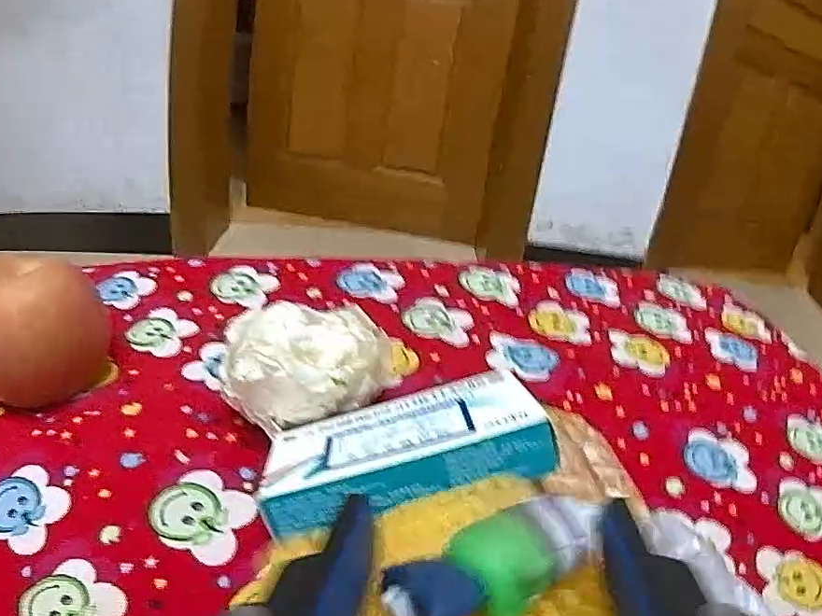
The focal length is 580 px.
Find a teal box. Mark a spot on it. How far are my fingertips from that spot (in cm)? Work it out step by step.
Where the fingertips would meet: at (492, 511), depth ≈ 13.1 cm
Teal box: at (446, 437), depth ≈ 16.4 cm
Forward = object depth - fingertip depth = 16.4 - 13.1 = 3.3 cm
Right of the fingertips ≈ -1.3 cm
Down from the fingertips ≈ -1.3 cm
Total distance = sqrt(forward^2 + right^2 + down^2) = sqrt(3.3^2 + (-1.3)^2 + (-1.3)^2) = 3.8 cm
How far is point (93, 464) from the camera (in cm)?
17.8
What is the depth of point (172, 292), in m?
0.28
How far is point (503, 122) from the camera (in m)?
1.46
